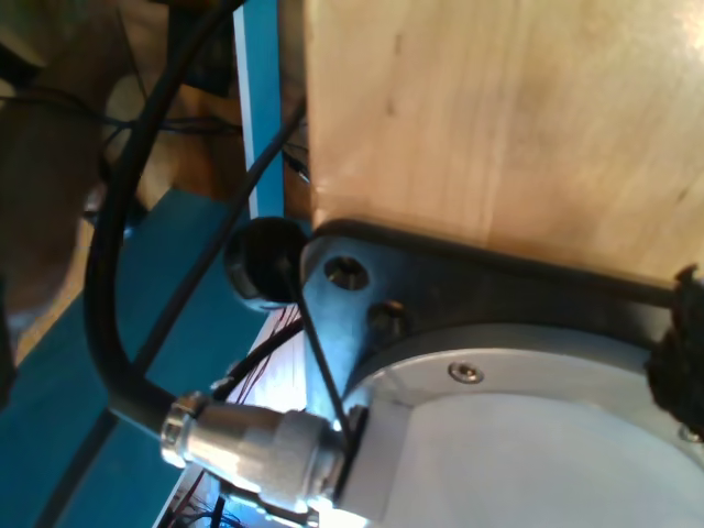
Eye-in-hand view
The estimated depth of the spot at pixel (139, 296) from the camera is 1268 mm.
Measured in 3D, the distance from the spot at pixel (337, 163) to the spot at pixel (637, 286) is 71 mm.
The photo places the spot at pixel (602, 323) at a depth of 152 mm.
